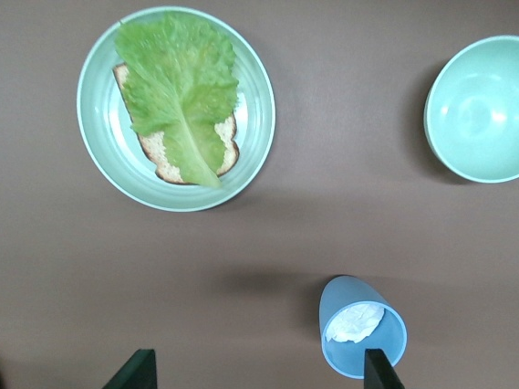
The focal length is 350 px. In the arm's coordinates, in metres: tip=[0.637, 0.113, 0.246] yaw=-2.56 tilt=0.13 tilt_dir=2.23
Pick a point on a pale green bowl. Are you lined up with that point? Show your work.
Pale green bowl: pixel (496, 109)
Where the gripper would land: (272, 231)
Gap right in the image ≈ 0.242 m
Gap up in the image ≈ 0.129 m
Image right, in the arm's axes = (cos(yaw), sin(yaw)) = (cos(-2.56), sin(-2.56)) = (-0.836, -0.549)
Image up, in the arm's axes = (-sin(yaw), cos(yaw)) = (0.549, -0.836)
Move = gap right × image right + gap up × image up = 0.242 × (-0.836, -0.549) + 0.129 × (0.549, -0.836) = (-0.131, -0.241) m
Target = tip + move = (0.637, 0.113) + (-0.131, -0.241) = (0.506, -0.128) m
Distance to move = √((-0.131)² + (-0.241)²) = 0.274 m
Lined up (within 0.02 m)? 0.274 ≥ 0.02, so no
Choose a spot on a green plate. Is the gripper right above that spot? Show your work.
Green plate: pixel (99, 136)
Where the gripper would land: (272, 231)
Gap right in the image ≈ -0.177 m
Gap up in the image ≈ 0.111 m
Image right, in the arm's axes = (cos(yaw), sin(yaw)) = (cos(-2.56), sin(-2.56)) = (-0.836, -0.549)
Image up, in the arm's axes = (-sin(yaw), cos(yaw)) = (0.549, -0.836)
Move = gap right × image right + gap up × image up = -0.177 × (-0.836, -0.549) + 0.111 × (0.549, -0.836) = (0.209, 0.004) m
Target = tip + move = (0.637, 0.113) + (0.209, 0.004) = (0.846, 0.117) m
Distance to move = √(0.209² + 0.004²) = 0.209 m
Lined up (within 0.02 m)? 0.209 ≥ 0.02, so no
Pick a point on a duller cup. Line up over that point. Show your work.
Duller cup: pixel (361, 327)
Where the gripper would land: (272, 231)
Gap right in the image ≈ 0.093 m
Gap up in the image ≈ -0.095 m
Image right, in the arm's axes = (cos(yaw), sin(yaw)) = (cos(-2.56), sin(-2.56)) = (-0.836, -0.549)
Image up, in the arm's axes = (-sin(yaw), cos(yaw)) = (0.549, -0.836)
Move = gap right × image right + gap up × image up = 0.093 × (-0.836, -0.549) + (-0.095) × (0.549, -0.836) = (-0.130, 0.028) m
Target = tip + move = (0.637, 0.113) + (-0.130, 0.028) = (0.507, 0.141) m
Distance to move = √((-0.130)² + 0.028²) = 0.133 m
Lined up to begin with (within 0.02 m)? 0.133 ≥ 0.02, so no
